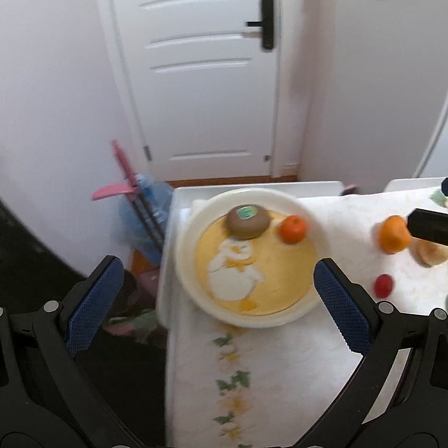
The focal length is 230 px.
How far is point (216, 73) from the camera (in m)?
0.99
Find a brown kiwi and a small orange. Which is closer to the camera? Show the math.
Brown kiwi: at (246, 221), depth ~ 28.7 cm
Small orange: at (394, 238), depth ~ 25.1 cm
Comparison: 25.1 < 28.7
Closer: small orange
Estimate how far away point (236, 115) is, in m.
1.16
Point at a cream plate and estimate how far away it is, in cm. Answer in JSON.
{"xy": [218, 206], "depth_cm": 32.6}
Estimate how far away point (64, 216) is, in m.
0.62
